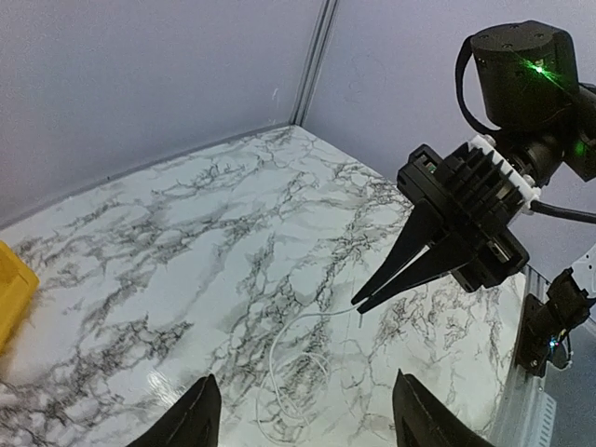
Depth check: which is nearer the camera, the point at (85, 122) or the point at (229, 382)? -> point at (229, 382)
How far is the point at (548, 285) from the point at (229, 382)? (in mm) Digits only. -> 730
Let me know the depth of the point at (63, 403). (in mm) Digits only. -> 224
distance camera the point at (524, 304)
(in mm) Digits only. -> 510
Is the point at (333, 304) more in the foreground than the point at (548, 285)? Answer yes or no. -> yes
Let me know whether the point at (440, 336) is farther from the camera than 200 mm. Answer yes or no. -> yes
